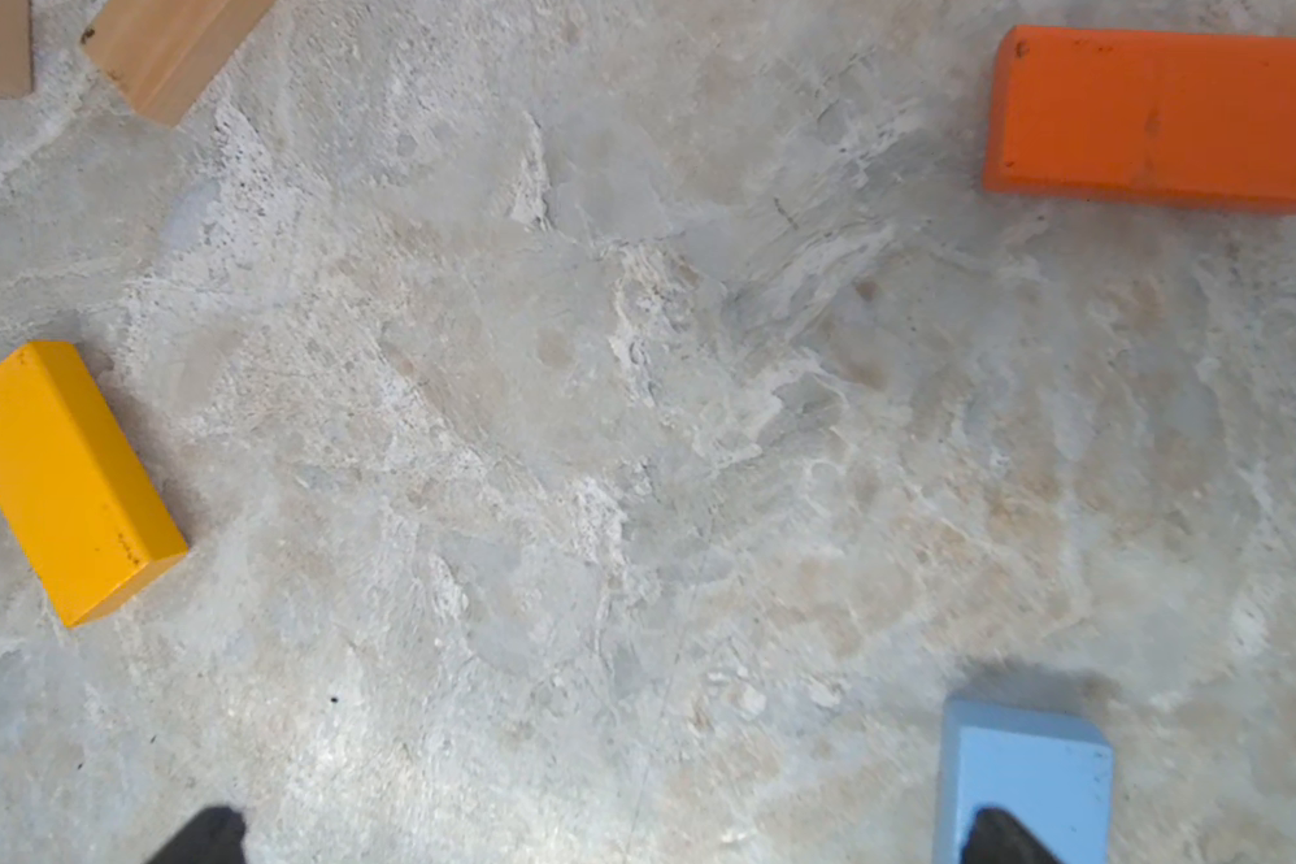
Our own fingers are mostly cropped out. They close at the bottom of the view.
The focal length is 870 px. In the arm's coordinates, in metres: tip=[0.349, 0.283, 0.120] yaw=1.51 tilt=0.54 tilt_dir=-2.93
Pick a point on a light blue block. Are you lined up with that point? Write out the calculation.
Light blue block: pixel (1027, 771)
Spot straight below the gripper: (692, 623)
Offset right in the picture ≈ 0.068 m
Offset up in the picture ≈ -0.021 m
Picture right, in the arm's axes = (cos(yaw), sin(yaw)) = (cos(1.51), sin(1.51)) = (0.061, 0.998)
Picture up, in the arm's axes = (-sin(yaw), cos(yaw)) = (-0.998, 0.061)
Move = offset right * picture right + offset up * picture up = 0.068 * (0.061, 0.998) + (-0.021) * (-0.998, 0.061) = (0.025, 0.067) m
New position = tip + move = (0.349, 0.283) + (0.025, 0.067) = (0.374, 0.350) m
Distance to move = sqrt(0.025^2 + 0.067^2) = 0.072 m
Lined up (within 0.02 m)? 0.072 >= 0.02, so no
